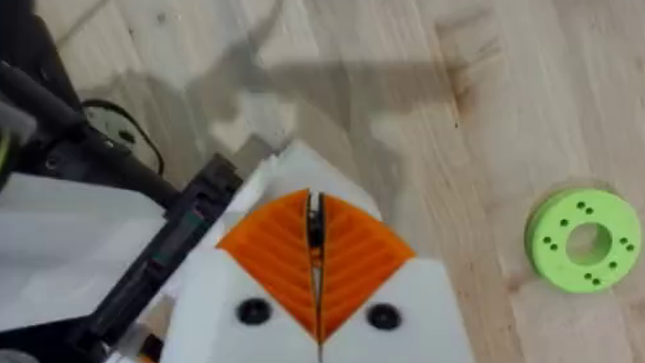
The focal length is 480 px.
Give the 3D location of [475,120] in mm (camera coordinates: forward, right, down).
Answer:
(392, 125, -50)

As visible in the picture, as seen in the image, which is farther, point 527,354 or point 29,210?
point 527,354

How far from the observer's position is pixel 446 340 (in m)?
0.110

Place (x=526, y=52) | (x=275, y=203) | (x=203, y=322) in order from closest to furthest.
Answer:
(x=203, y=322) < (x=275, y=203) < (x=526, y=52)

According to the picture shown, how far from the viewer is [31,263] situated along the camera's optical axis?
0.151m

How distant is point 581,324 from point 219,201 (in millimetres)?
375

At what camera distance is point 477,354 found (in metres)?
0.434

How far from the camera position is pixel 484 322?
42.8 cm

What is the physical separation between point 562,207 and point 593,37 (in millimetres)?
137

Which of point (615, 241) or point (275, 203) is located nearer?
point (275, 203)

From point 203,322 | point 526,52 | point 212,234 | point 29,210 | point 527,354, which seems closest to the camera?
point 203,322

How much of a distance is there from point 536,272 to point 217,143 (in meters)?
0.296

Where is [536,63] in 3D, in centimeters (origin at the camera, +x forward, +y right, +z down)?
(38.5, 17.0, -9.4)

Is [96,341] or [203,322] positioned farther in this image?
[96,341]

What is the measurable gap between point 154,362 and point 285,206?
0.140m

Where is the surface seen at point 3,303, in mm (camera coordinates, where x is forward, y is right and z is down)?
(152, -104, 40)

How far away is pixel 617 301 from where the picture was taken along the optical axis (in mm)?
427

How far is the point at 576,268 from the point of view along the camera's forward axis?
398mm

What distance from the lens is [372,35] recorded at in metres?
0.378

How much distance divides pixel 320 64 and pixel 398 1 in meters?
0.077

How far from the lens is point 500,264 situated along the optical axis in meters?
0.417

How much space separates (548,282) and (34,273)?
0.401 metres

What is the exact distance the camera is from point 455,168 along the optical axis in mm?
400
